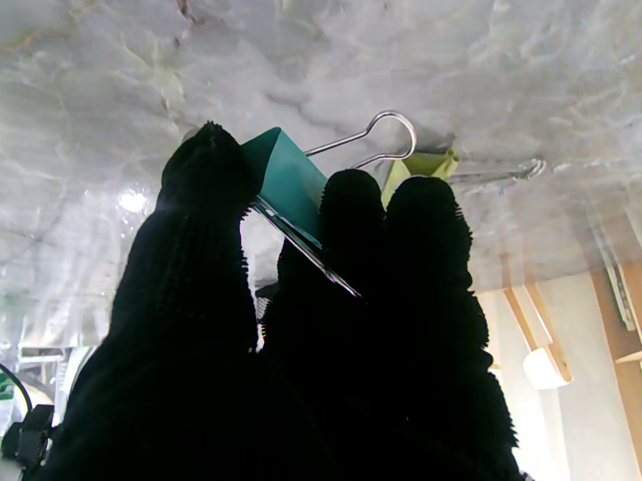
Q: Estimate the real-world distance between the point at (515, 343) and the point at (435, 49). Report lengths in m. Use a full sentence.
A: A string stretched from the point at (515, 343) to the point at (435, 49) would measure 0.505m.
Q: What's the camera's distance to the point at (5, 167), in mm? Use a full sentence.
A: Relative to the camera, the point at (5, 167) sits at a depth of 158mm.
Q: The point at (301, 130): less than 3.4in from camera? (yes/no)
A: No.
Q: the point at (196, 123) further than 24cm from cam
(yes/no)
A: No.
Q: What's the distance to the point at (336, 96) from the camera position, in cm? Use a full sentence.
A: The point at (336, 96) is at a depth of 14.0cm.
